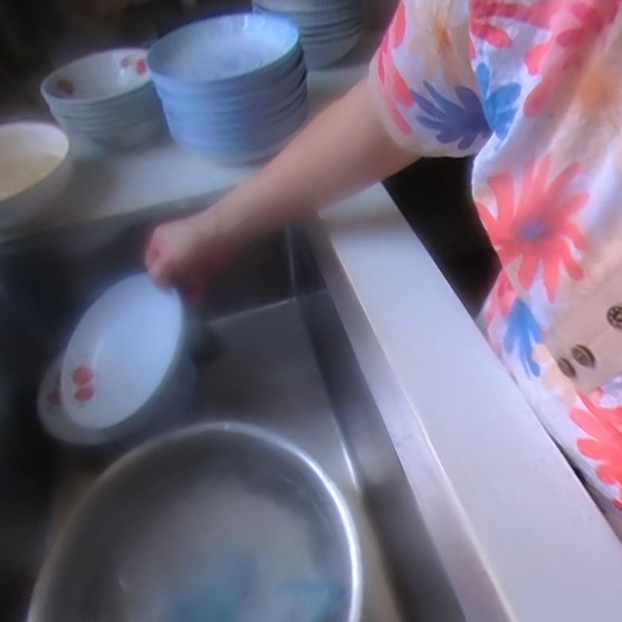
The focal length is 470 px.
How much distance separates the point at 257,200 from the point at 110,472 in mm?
292

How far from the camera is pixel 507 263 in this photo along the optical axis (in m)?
0.246

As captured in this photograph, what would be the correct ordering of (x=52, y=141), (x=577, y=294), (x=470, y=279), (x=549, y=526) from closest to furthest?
1. (x=577, y=294)
2. (x=549, y=526)
3. (x=52, y=141)
4. (x=470, y=279)

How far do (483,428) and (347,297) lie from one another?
0.163m

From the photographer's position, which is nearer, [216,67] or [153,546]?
[153,546]

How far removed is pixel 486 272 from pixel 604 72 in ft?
2.701

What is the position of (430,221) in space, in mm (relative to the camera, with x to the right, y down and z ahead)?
(229, -171, 901)

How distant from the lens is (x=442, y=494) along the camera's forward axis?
320 millimetres

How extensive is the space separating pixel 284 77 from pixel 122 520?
19.04 inches

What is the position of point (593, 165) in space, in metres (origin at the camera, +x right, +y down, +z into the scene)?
(0.116, -0.060, 0.193)

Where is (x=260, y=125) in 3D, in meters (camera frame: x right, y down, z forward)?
(-0.059, -0.216, 0.548)

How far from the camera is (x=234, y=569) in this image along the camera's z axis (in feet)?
1.439

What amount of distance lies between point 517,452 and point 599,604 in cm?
9.4

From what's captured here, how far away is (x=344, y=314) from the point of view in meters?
0.430

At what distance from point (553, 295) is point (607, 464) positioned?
5.69 inches

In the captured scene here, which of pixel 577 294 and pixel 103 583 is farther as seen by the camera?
pixel 103 583

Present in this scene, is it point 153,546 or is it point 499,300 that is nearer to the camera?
point 499,300

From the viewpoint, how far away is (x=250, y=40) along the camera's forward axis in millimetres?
553

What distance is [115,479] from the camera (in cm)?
44.7

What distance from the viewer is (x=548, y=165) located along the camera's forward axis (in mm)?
205

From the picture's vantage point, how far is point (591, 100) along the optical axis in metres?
0.180

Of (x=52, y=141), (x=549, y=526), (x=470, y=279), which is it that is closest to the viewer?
(x=549, y=526)

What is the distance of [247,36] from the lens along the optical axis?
1.827ft
